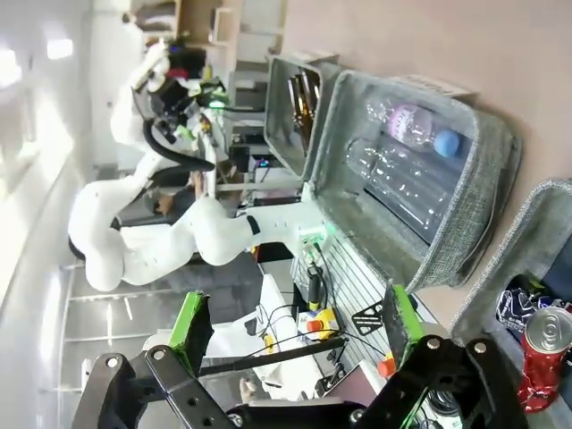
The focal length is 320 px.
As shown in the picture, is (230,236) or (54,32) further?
(54,32)

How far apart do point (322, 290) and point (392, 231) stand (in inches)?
23.42

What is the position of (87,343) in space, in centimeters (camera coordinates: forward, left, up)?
(270.4, 201.6, -124.7)

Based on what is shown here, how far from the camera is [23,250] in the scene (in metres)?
2.246

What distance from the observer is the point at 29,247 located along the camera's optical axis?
2.358 meters

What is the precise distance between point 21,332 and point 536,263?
10.258ft

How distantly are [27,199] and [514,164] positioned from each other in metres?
3.421

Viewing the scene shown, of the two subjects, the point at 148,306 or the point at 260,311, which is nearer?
the point at 260,311

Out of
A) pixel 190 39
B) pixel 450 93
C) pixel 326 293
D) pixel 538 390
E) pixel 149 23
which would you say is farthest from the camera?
pixel 149 23

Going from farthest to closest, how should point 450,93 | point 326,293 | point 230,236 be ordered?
1. point 326,293
2. point 230,236
3. point 450,93

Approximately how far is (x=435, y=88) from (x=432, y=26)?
0.388ft

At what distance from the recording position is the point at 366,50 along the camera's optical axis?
0.526 m

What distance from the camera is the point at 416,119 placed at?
1.250 ft

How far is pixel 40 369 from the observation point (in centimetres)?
207.8

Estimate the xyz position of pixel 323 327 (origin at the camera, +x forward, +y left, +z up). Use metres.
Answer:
(0.955, -0.113, -0.327)

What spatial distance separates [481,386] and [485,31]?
0.405 metres

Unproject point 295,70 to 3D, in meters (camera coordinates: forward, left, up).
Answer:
(0.715, -0.022, 0.356)

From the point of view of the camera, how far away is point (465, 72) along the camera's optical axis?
1.129 ft

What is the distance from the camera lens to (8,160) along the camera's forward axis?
2051 mm

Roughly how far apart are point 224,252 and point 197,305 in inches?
30.35

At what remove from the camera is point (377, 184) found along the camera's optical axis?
1.744 ft

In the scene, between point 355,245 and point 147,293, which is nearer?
point 355,245

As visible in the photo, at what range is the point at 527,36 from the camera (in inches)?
9.71
